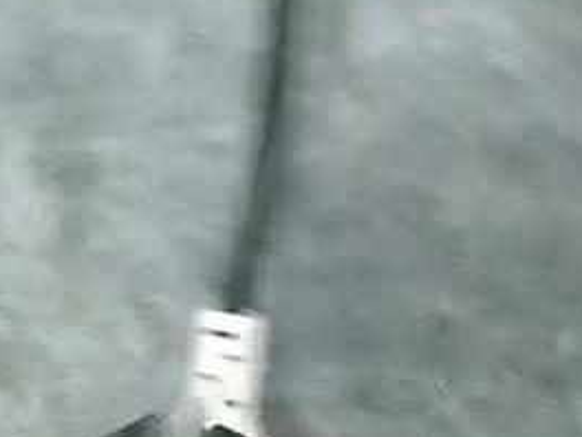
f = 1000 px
Taking depth into account, the spot at pixel x=78, y=338 and the spot at pixel x=322, y=413 are 4.3 centimeters apart.
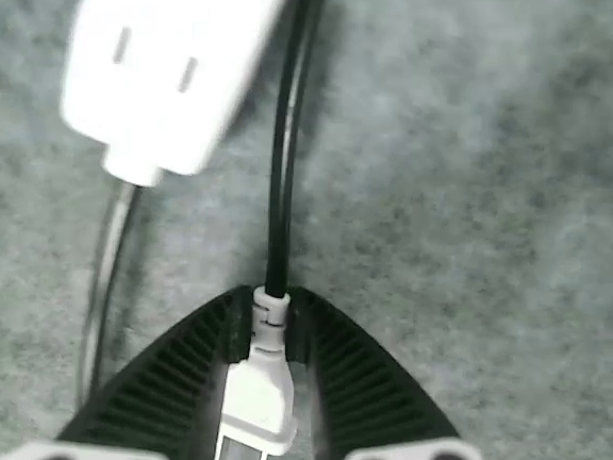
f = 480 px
Taking depth into account, the spot at pixel x=495, y=408 and the held plug located at x=257, y=397 are 6.9 centimeters apart.
